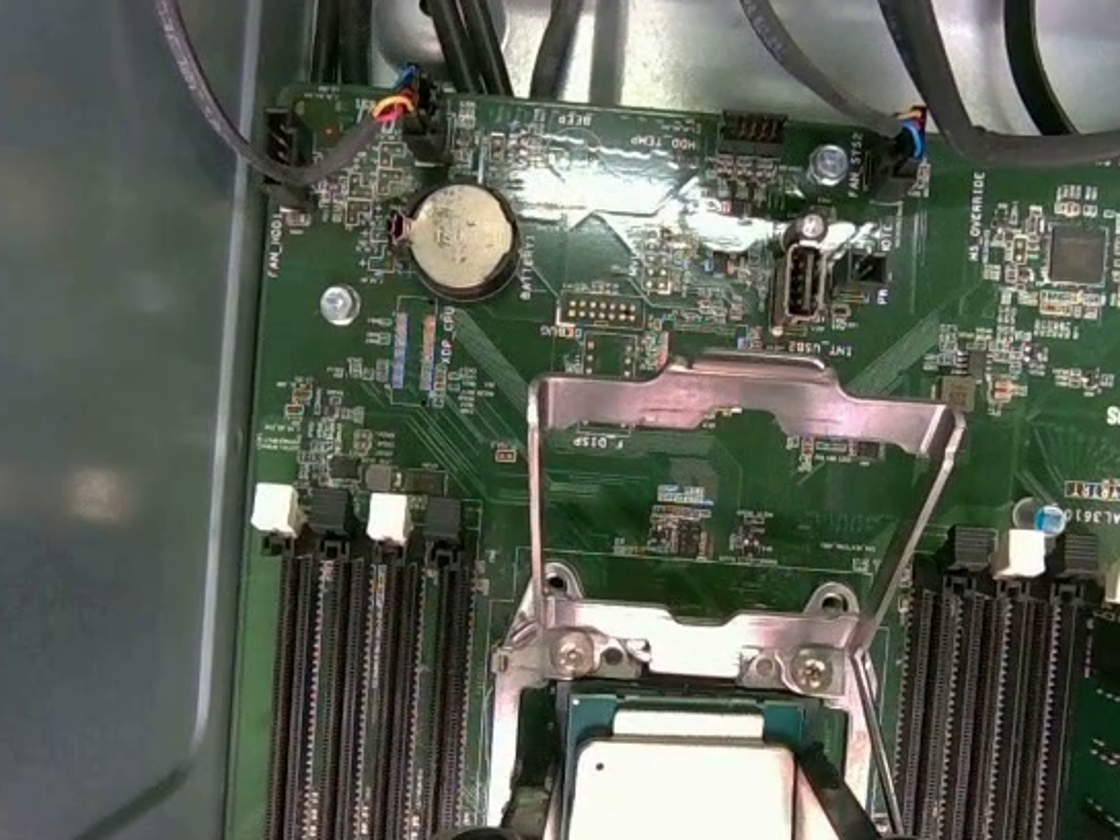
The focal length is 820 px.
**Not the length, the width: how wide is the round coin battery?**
about 22mm

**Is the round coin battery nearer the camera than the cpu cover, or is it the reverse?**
the cpu cover

